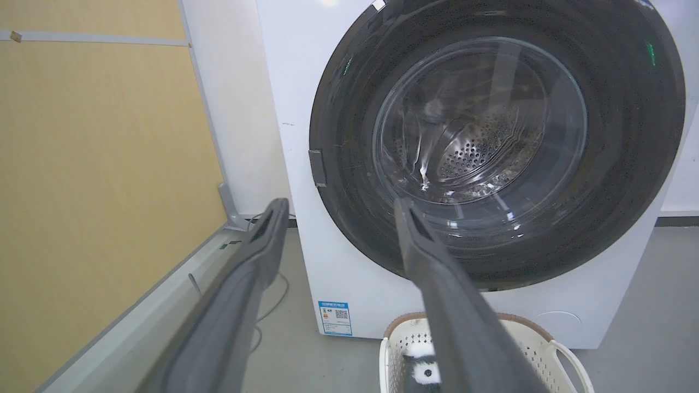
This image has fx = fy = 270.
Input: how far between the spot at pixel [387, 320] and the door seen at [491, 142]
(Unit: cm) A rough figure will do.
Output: 42 centimeters
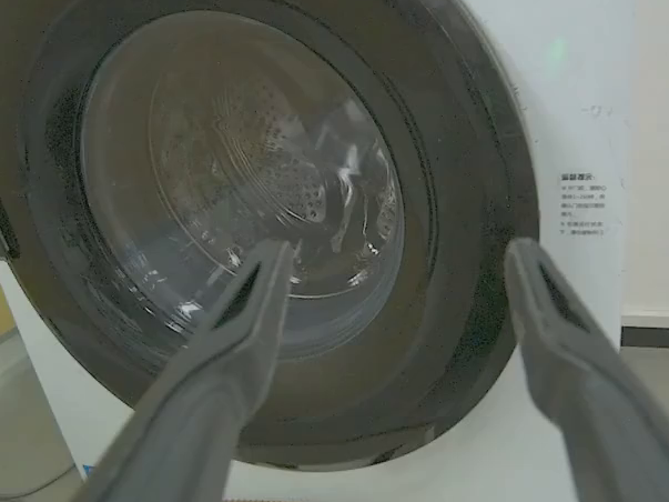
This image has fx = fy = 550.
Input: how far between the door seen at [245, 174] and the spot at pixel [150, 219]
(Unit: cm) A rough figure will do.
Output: 12 centimeters
